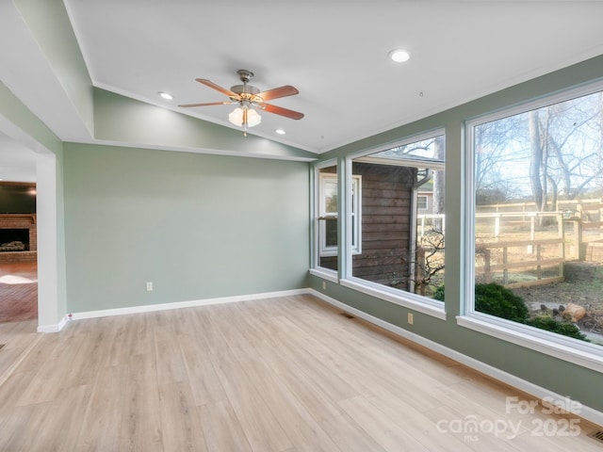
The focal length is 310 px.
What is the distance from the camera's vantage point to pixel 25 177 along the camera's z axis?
7.91 meters

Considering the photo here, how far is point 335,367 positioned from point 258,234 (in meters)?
2.75

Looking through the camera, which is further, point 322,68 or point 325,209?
point 325,209

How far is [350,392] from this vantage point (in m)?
2.39

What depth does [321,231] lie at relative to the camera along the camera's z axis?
5449 mm

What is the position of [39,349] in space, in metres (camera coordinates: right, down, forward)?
(-2.72, 1.29, 3.18)

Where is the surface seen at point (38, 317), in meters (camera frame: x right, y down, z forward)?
(-3.39, 1.18, 3.94)

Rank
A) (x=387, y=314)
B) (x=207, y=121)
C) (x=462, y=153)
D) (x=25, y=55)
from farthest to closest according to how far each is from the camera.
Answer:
(x=207, y=121), (x=387, y=314), (x=462, y=153), (x=25, y=55)

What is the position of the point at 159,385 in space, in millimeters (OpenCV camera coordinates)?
(-1157, 1303, 2500)

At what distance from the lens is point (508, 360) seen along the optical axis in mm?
2453

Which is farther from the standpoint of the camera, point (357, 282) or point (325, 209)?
point (325, 209)

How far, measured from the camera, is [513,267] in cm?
265

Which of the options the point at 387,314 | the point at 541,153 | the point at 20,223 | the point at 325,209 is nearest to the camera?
the point at 541,153

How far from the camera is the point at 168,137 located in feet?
13.6

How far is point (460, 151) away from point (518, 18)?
1170 millimetres

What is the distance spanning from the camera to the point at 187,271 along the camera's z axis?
182 inches

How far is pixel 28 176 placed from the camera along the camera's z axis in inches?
305

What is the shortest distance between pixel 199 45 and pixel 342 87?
1.34 m

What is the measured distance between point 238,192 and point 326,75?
101 inches

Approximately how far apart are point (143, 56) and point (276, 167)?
2606 millimetres

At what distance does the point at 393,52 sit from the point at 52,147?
12.4 ft

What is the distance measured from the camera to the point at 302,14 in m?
2.06

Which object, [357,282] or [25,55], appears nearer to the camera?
[25,55]
